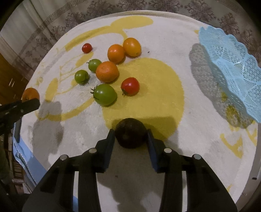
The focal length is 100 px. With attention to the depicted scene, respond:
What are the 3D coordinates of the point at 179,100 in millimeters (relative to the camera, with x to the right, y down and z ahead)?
(73, -10, 135)

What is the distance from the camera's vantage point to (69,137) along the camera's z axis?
155 millimetres

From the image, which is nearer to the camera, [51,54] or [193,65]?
[193,65]

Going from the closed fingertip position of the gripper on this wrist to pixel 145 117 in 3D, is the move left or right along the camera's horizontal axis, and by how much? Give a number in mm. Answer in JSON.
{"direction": "right", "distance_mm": 22}

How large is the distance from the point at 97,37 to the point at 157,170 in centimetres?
34.0

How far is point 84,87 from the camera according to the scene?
0.185 metres

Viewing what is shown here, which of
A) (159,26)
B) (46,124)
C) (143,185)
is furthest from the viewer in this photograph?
(159,26)

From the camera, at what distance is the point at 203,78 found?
13.4 cm

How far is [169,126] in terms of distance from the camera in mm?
126

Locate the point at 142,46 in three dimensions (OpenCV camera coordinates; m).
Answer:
(0.027, -0.132, 0.190)

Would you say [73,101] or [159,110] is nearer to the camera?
[159,110]

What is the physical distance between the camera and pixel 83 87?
18.5cm

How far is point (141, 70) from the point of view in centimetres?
16.8

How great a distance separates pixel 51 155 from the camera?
5.81 inches

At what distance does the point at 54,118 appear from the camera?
177 mm

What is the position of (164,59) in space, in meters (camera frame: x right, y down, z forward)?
(0.065, -0.088, 0.165)

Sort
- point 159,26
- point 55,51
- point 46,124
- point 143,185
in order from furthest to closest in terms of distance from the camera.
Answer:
point 55,51, point 159,26, point 46,124, point 143,185

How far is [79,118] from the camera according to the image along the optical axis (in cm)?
16.3

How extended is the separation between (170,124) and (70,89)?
8.22 inches

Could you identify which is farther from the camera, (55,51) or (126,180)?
(55,51)

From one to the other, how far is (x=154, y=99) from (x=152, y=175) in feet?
0.357

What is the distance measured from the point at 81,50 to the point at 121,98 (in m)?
0.214

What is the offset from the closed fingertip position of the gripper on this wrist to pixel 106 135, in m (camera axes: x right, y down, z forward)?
(-0.036, 0.005, 0.014)

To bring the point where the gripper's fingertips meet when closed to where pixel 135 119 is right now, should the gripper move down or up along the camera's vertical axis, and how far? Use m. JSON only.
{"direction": "up", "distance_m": 0.021}

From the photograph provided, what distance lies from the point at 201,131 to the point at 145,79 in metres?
0.119

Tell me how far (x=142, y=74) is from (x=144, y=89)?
0.032 m

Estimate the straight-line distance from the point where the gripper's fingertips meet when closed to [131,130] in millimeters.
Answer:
23
